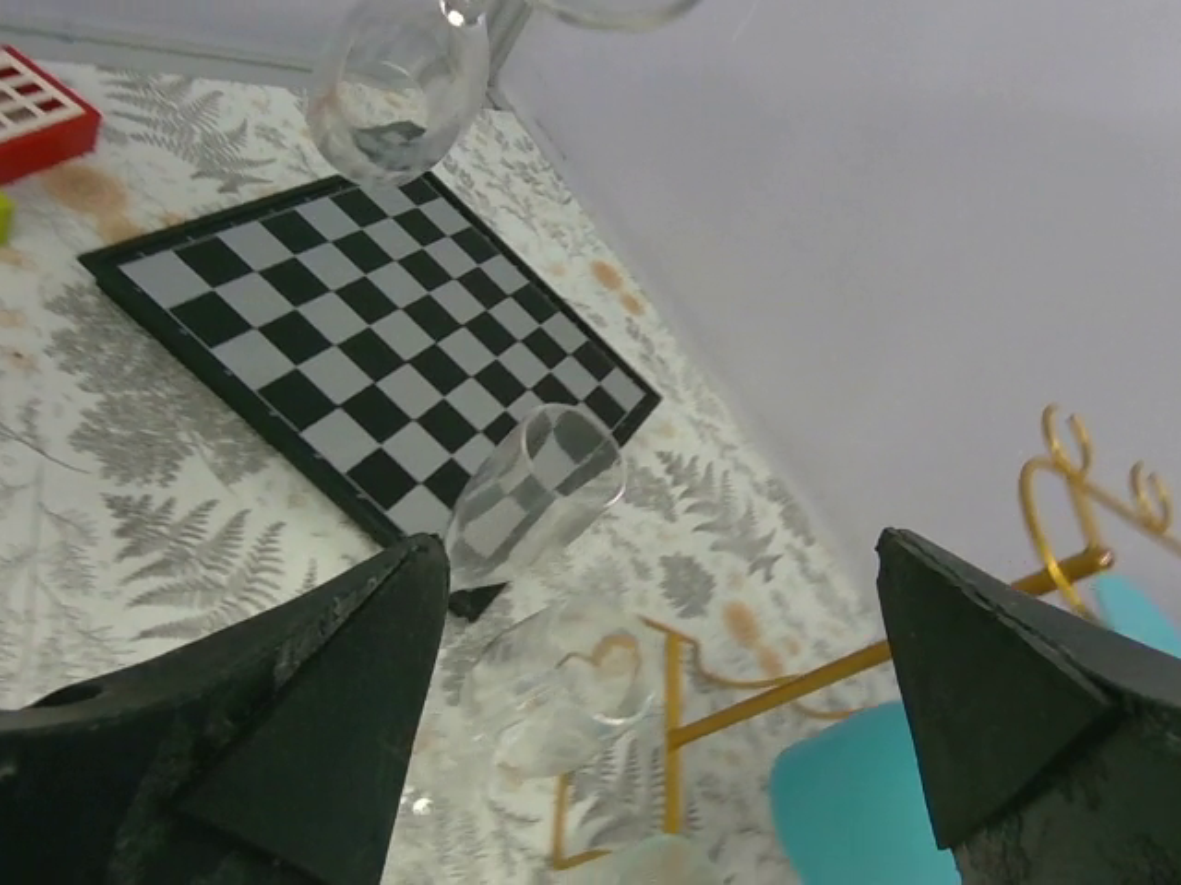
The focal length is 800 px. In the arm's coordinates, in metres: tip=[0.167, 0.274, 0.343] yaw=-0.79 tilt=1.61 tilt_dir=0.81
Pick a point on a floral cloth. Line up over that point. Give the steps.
Floral cloth: pixel (100, 524)
Spot straight below the gripper: below the image
Gap right in the image: about -0.130 m
Gap up in the image: about 0.160 m
Image right, in the arm's axes = (cos(yaw), sin(yaw)) = (cos(-0.79), sin(-0.79)) = (0.704, -0.710)
Image up, in the arm's axes = (-sin(yaw), cos(yaw)) = (0.710, 0.704)
Move = gap right * image right + gap up * image up = -0.130 * (0.704, -0.710) + 0.160 * (0.710, 0.704) = (0.022, 0.205) m
Goal = tip + move = (0.167, 0.274) + (0.022, 0.205) = (0.189, 0.479) m
Length of the move = sqrt(0.022^2 + 0.205^2) = 0.206 m
Lined up before the move (within 0.02 m)? 0.206 >= 0.02, so no
